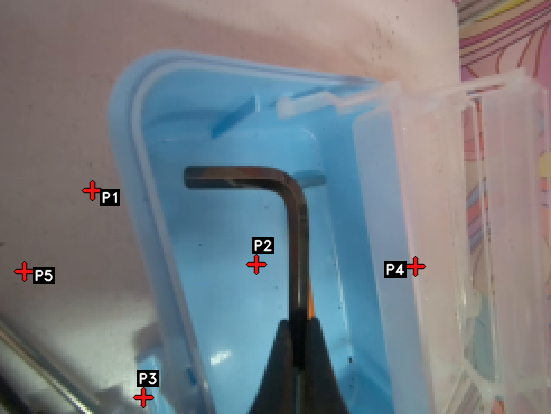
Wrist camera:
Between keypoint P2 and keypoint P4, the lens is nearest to keypoint P4.
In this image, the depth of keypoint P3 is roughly 131 millimetres.
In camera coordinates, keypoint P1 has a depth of 119 millimetres.
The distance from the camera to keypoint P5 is 107 millimetres.
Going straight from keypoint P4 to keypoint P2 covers 102 millimetres.
